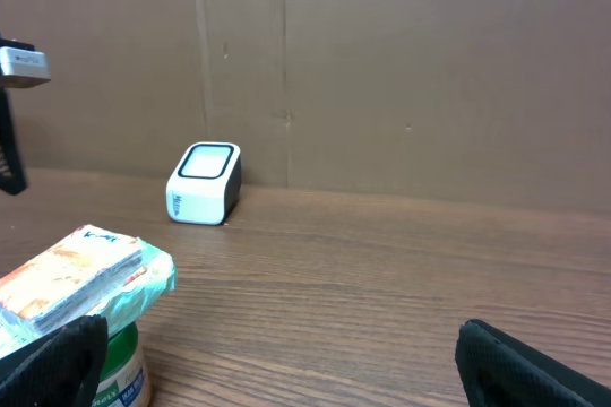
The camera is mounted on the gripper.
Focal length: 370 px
Query: Euclidean distance, fingertips → the green-lidded canister at (123, 388) (m)?
Result: 0.17 m
